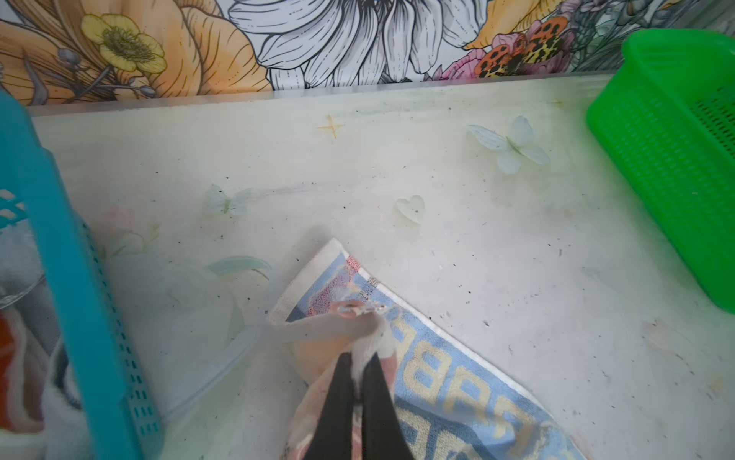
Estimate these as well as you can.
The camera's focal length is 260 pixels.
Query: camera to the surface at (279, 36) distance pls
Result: 11.7 in
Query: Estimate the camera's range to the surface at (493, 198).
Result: 12.5 in
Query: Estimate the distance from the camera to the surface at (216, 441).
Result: 7.4 in
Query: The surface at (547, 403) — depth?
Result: 9.3 in
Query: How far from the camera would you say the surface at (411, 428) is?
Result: 8.1 in
